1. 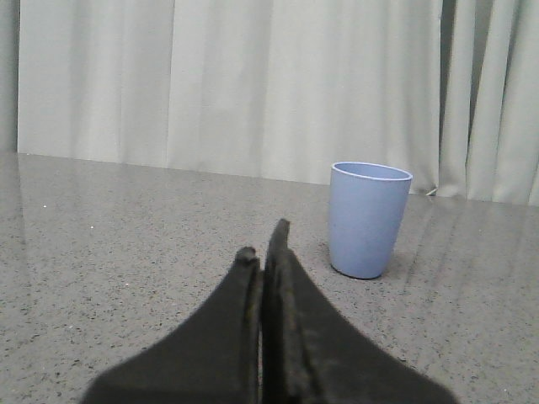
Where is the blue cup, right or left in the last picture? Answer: right
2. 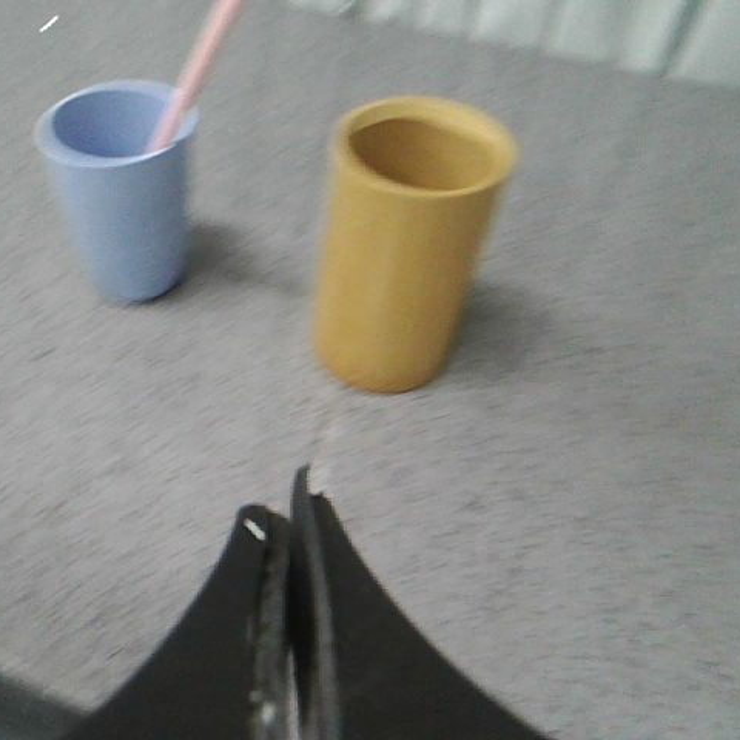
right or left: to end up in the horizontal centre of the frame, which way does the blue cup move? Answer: right
